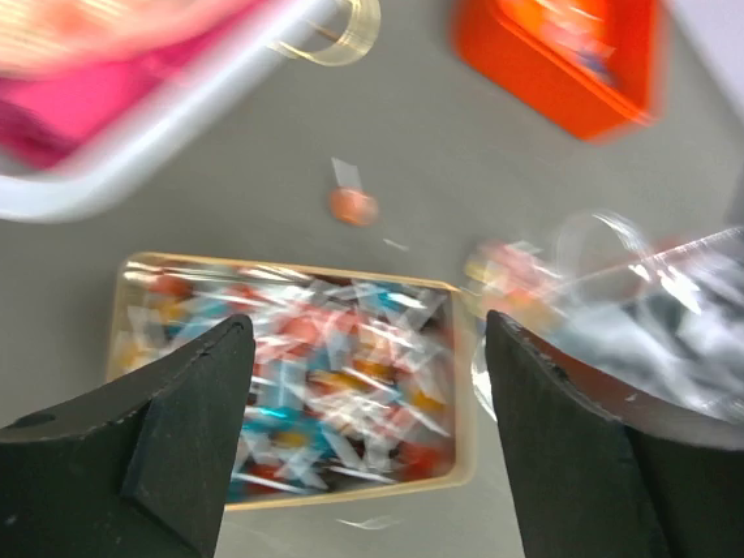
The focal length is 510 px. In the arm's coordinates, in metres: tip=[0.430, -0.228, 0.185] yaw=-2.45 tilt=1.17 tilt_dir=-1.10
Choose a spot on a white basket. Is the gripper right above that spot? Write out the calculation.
White basket: at (124, 155)
Spot straight below the gripper: (239, 358)
Offset right in the image ~ -0.071 m
Offset up in the image ~ 0.064 m
Image right, in the arm's axes = (cos(yaw), sin(yaw)) = (cos(-2.45), sin(-2.45)) = (-0.770, -0.638)
Image up, in the arm's axes = (-sin(yaw), cos(yaw)) = (0.638, -0.770)
Move = offset right * image right + offset up * image up = -0.071 * (-0.770, -0.638) + 0.064 * (0.638, -0.770) = (0.096, -0.004) m
New position = tip + move = (0.430, -0.228) + (0.096, -0.004) = (0.526, -0.232) m
Length of the move = sqrt(0.096**2 + (-0.004)**2) = 0.096 m
Lined up (within 0.02 m)? 0.096 >= 0.02, so no
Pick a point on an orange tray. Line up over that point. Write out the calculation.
Orange tray: at (491, 43)
Spot straight below the gripper: (239, 358)
Offset right in the image ~ 0.176 m
Offset up in the image ~ 0.247 m
Image right, in the arm's axes = (cos(yaw), sin(yaw)) = (cos(-2.45), sin(-2.45)) = (-0.770, -0.638)
Image up, in the arm's axes = (-sin(yaw), cos(yaw)) = (0.638, -0.770)
Move = offset right * image right + offset up * image up = 0.176 * (-0.770, -0.638) + 0.247 * (0.638, -0.770) = (0.022, -0.302) m
New position = tip + move = (0.430, -0.228) + (0.022, -0.302) = (0.452, -0.530) m
Length of the move = sqrt(0.022**2 + (-0.302)**2) = 0.303 m
Lined up already (within 0.02 m)? 0.303 >= 0.02, so no
